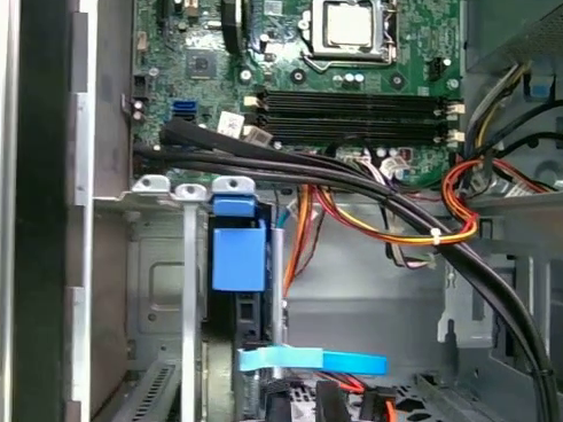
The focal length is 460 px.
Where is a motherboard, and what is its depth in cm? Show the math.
Position in the image: (311, 45)
Endpoints: (133, 61), (461, 61)
Span in the image = 461 - 133 = 328 px
Physical span ≈ 24.8 cm
Distance from the camera = focal length * physical span / span in the image = 460 * 24.8 / 328 = 34.8 cm
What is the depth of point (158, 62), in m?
0.331
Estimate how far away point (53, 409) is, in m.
0.169
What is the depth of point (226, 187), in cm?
19.2
